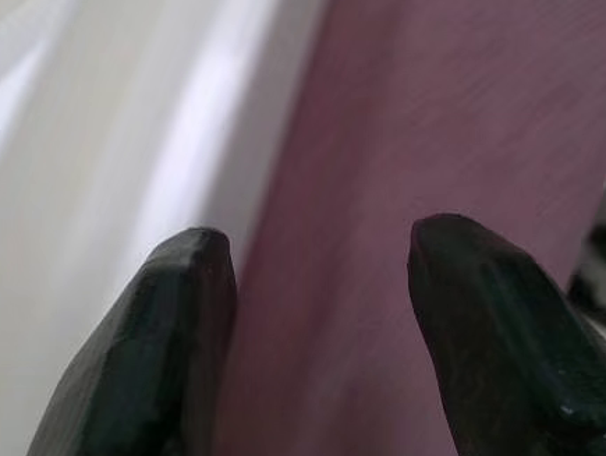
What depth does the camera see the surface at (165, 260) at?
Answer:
3.1 inches
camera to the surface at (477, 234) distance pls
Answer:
3.4 inches
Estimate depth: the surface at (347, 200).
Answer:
5.9 inches
